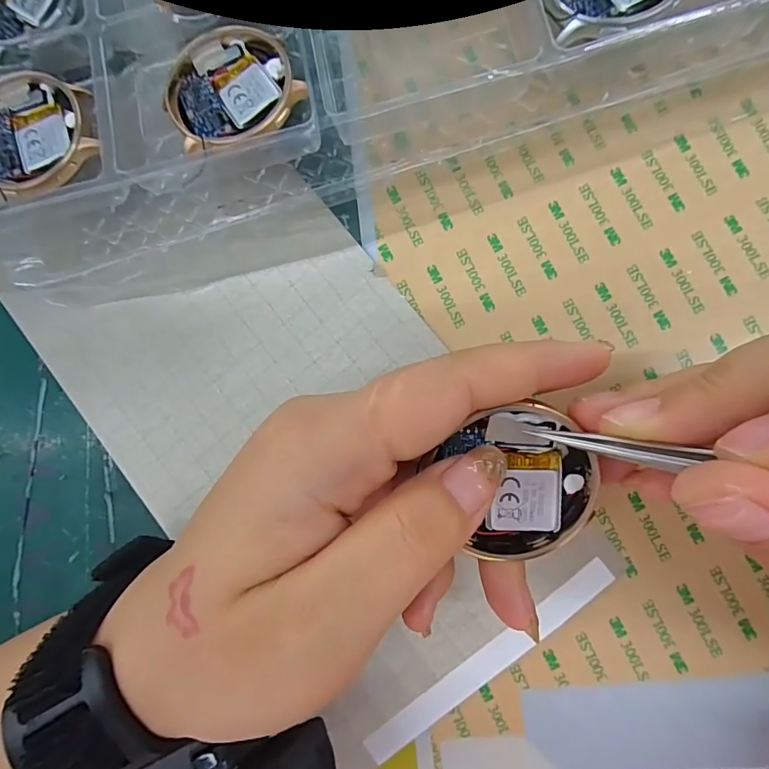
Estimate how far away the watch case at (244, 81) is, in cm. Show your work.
Edges: (165, 106), (290, 64)
True span ≈ 4.6 cm
Span in the image = √((290 − 165)² + (106 − 64)²) = 132 px
Focal length ≈ 450 px
Depth = focal length × true span / span in the image = 450 × 4.6 / 132 = 15.7 cm
